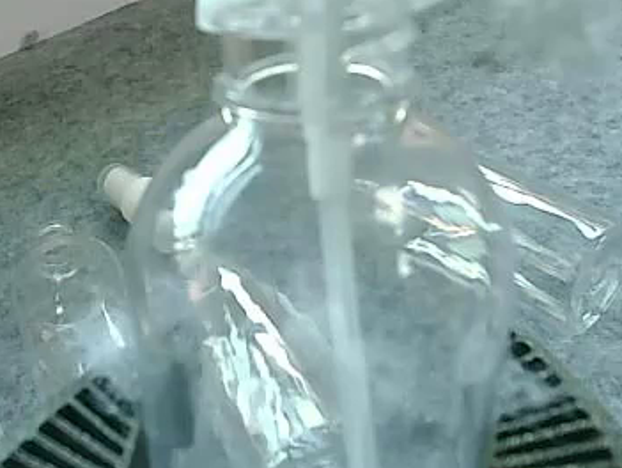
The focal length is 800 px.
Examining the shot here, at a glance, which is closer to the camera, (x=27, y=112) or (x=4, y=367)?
(x=4, y=367)

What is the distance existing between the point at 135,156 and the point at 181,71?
0.258ft

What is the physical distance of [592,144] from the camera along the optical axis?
0.357 meters

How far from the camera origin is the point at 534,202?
32.8 cm

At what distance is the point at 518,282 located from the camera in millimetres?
293

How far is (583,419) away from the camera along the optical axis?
99mm

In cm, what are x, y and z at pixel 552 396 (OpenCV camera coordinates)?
(3.0, 2.0, 10.4)

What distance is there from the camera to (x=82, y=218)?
0.338m

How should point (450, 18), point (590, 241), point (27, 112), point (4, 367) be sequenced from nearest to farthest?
point (4, 367) < point (590, 241) < point (27, 112) < point (450, 18)

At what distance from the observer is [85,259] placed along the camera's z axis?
1.040ft

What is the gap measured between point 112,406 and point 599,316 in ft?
0.687

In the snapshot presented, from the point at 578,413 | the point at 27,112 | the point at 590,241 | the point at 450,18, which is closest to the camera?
the point at 578,413

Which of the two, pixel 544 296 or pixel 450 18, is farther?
pixel 450 18

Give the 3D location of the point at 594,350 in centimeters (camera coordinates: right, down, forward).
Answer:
(9.0, 3.7, 26.9)

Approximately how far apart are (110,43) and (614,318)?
1.029 feet

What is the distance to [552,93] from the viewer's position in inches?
15.37

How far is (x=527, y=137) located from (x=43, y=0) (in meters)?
0.290

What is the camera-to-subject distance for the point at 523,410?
10.3 cm

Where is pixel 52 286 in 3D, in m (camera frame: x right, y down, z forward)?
(-0.101, 0.021, 0.306)

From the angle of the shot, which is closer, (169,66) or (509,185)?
(509,185)

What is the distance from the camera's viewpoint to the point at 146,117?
1.304 feet

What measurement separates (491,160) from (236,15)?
0.295 metres

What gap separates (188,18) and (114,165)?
0.147 m
